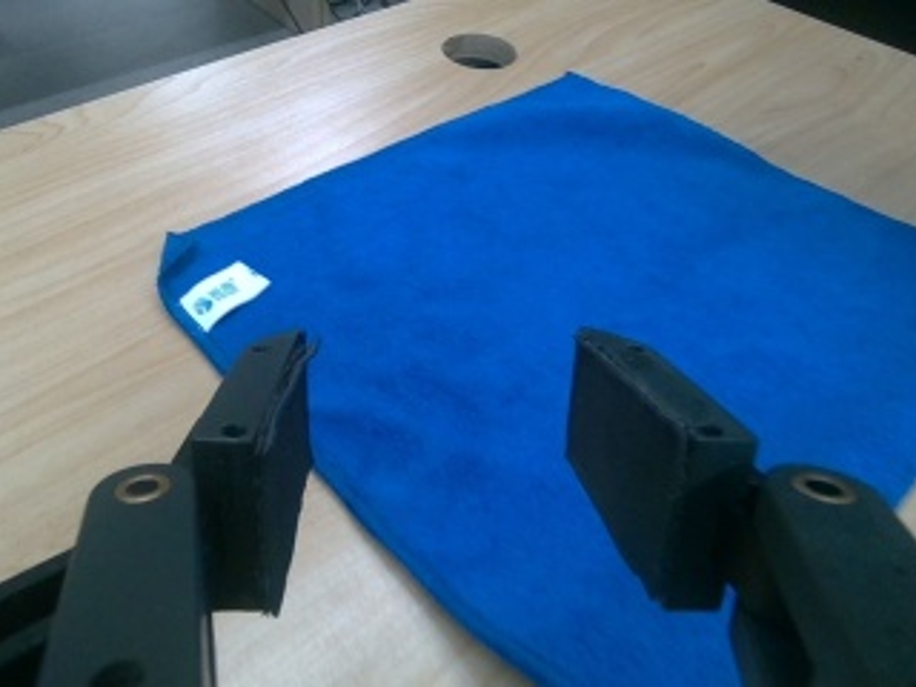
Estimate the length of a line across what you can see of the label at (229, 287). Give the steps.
Actual size: about 3.3 cm
Edge pixels: (190, 316), (253, 271)
Size in pixels = sqrt((253 - 190)^2 + (316 - 271)^2) = 77 px
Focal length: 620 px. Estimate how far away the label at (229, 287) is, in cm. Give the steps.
Depth = focal length * actual size / size in pixels = 620 * 3.3 / 77 = 26.6 cm
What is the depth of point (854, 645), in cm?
4.6
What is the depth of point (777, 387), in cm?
23.8
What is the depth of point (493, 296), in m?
0.264
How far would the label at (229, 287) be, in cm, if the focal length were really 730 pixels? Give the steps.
Depth = focal length * actual size / size in pixels = 730 * 3.3 / 77 = 31.3 cm
